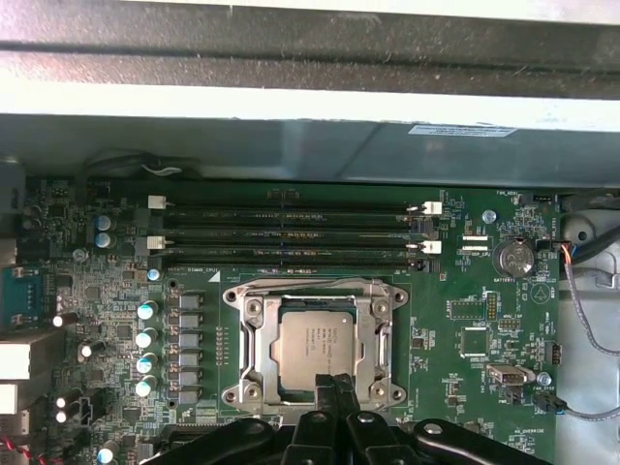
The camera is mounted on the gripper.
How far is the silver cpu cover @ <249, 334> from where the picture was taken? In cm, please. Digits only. 20.7
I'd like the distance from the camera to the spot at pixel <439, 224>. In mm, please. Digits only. 219
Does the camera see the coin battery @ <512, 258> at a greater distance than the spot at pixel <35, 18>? yes
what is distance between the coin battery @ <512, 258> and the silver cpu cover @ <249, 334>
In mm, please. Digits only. 153
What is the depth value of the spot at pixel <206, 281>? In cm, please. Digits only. 21.0
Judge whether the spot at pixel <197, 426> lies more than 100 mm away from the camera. yes
